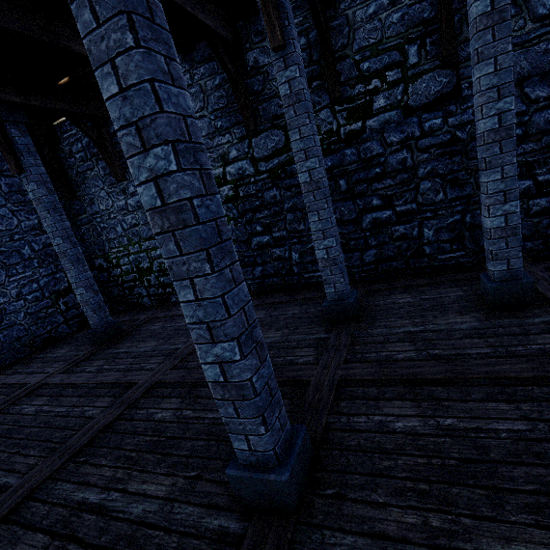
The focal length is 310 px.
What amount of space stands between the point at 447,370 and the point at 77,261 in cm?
789

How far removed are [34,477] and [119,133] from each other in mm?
3948

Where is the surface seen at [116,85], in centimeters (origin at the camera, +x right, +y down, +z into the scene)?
(-85, -101, 174)

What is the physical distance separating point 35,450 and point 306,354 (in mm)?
3783

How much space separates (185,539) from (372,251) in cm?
578

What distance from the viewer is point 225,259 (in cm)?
204

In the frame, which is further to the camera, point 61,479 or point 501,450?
point 61,479

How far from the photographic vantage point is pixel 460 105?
5696mm

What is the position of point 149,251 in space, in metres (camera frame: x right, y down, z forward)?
(-3.88, -0.72, 9.81)

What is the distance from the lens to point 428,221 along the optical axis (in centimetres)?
612

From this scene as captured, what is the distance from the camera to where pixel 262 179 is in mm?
7730

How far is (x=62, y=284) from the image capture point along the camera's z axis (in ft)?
32.2

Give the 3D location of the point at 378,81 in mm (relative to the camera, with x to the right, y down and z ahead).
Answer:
(2079, -3840, 6209)

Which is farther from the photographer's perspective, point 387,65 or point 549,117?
point 387,65

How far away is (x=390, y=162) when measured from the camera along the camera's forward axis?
20.3 ft

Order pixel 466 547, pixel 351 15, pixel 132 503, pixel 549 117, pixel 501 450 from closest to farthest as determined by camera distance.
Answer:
pixel 466 547 → pixel 501 450 → pixel 132 503 → pixel 549 117 → pixel 351 15

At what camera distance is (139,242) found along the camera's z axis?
984 centimetres

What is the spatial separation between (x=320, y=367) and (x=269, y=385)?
1.90m

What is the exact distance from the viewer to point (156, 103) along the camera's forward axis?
5.62 ft

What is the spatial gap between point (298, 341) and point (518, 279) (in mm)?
3269

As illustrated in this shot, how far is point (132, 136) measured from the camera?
1.80 m

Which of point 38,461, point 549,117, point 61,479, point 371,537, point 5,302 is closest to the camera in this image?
point 371,537

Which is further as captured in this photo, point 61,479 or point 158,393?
point 158,393
